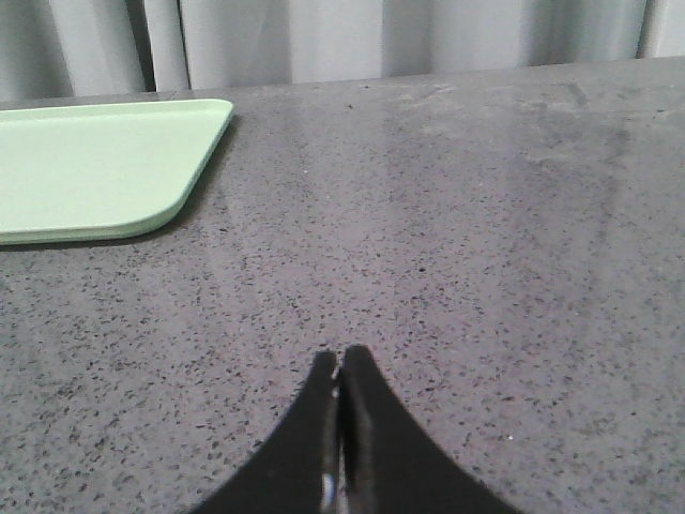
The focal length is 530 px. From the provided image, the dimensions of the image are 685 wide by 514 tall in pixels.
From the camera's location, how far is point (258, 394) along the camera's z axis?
0.202m

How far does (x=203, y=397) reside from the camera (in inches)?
7.99

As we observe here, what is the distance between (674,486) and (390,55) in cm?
55.8

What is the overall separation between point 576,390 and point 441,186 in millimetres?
185

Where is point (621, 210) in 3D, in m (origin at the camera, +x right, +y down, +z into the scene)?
(0.164, -0.020, 0.308)

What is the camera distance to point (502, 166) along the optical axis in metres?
0.375

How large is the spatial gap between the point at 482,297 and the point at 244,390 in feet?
0.379

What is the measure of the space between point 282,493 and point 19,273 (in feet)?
0.921

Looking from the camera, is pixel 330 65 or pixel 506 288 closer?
pixel 506 288

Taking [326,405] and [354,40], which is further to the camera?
[354,40]

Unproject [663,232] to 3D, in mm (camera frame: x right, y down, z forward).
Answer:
(173, -6, 284)

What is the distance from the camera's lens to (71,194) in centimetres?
37.1

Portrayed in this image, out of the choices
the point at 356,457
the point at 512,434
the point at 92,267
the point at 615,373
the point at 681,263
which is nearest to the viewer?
the point at 356,457

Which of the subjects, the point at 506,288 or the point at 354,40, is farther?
the point at 354,40

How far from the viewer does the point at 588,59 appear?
636 mm

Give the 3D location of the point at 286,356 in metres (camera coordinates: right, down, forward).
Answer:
(-0.022, 0.046, 0.219)

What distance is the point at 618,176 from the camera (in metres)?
0.349

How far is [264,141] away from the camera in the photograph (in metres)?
0.453

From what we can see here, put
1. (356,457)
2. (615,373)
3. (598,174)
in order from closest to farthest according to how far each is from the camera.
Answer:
(356,457) → (615,373) → (598,174)

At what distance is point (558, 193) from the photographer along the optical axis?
1.091 feet

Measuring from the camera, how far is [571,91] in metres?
0.526

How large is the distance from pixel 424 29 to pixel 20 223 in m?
0.497

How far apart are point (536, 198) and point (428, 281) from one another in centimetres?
11.4
